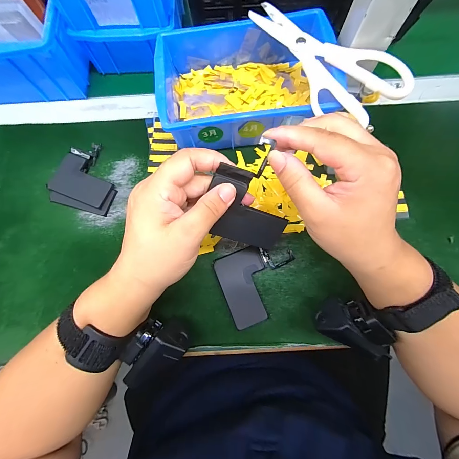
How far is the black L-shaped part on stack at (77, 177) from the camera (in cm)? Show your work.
Opposite edges: (92, 144), (92, 213)
Real size across the view ≈ 8.7 cm
Apparent size = 213 − 144 = 69 px
Focal length ≈ 240 px
Depth = focal length × real size ÷ apparent size = 240 × 8.7 ÷ 69 = 30.3 cm
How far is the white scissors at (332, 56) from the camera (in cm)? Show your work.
Opposite edges: (249, 17), (414, 87)
Real size across the view ≈ 18.8 cm
Apparent size = √((414 − 249)² + (87 − 17)²) = 179 px
Depth = focal length × real size ÷ apparent size = 240 × 18.8 ÷ 179 = 25.2 cm
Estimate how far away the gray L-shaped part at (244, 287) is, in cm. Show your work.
Opposite edges: (220, 286), (294, 257)
Real size across the view ≈ 8.7 cm
Apparent size = √((294 − 220)² + (286 − 257)²) = 79 px
Depth = focal length × real size ÷ apparent size = 240 × 8.7 ÷ 79 = 26.4 cm
